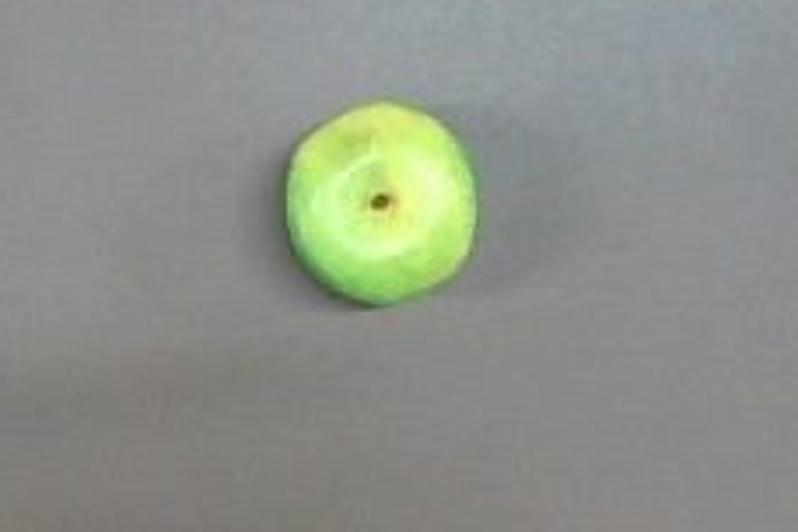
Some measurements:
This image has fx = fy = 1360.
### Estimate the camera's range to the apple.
Roughly 53.0 centimeters.

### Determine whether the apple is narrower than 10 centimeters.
Yes.

